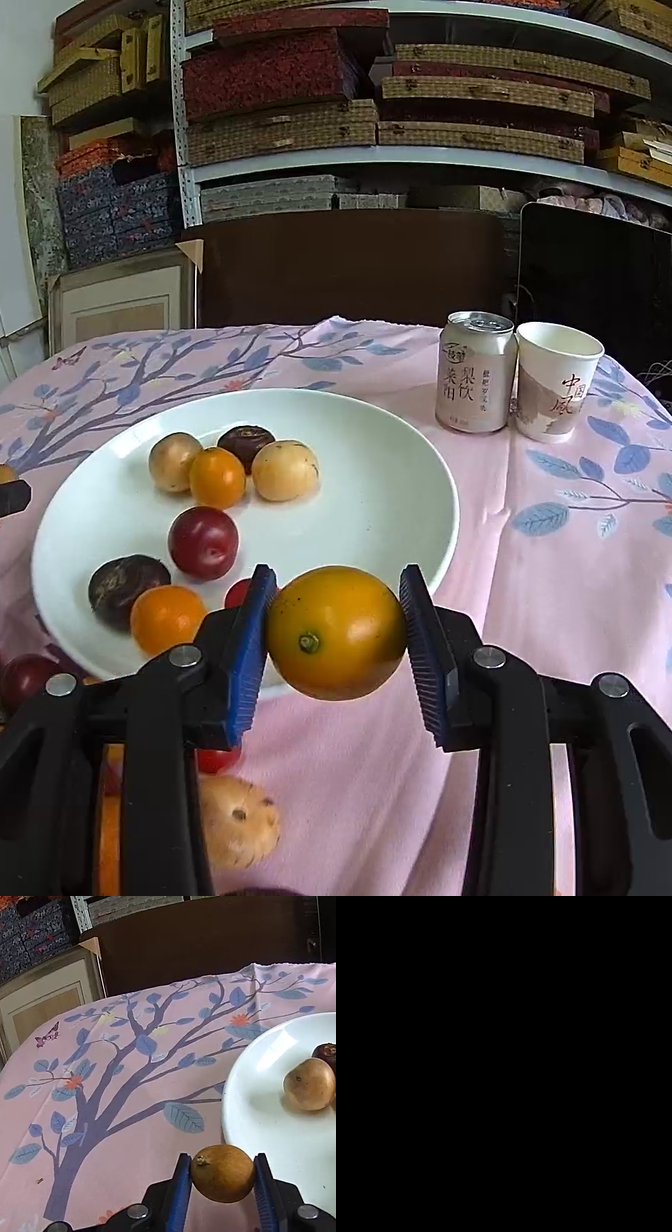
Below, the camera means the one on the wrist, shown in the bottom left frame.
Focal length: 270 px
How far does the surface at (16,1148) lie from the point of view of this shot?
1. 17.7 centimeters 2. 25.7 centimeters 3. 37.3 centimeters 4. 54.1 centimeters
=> 2. 25.7 centimeters
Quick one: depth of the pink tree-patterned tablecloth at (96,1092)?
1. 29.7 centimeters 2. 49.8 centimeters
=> 1. 29.7 centimeters
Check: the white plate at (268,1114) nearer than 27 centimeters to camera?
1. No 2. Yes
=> 2. Yes
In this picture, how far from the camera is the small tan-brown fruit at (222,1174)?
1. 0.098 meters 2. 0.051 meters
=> 1. 0.098 meters
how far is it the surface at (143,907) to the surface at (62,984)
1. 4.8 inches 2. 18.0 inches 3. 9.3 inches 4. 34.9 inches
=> 2. 18.0 inches
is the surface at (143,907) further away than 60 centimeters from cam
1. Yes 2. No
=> 1. Yes
